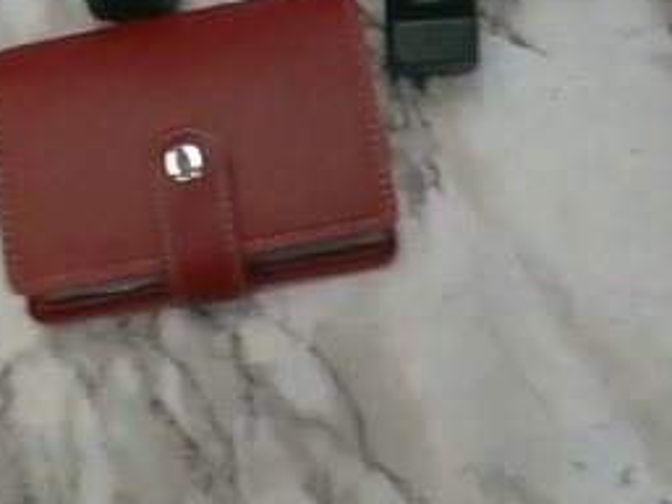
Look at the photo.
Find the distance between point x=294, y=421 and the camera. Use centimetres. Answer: Around 27.6 centimetres.
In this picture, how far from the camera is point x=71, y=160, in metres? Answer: Estimated at 0.276 metres.
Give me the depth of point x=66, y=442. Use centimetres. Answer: Around 27.8 centimetres.
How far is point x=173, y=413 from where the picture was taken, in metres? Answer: About 0.278 metres.
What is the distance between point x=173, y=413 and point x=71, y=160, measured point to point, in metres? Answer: approx 0.073 metres
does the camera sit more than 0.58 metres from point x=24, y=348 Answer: no
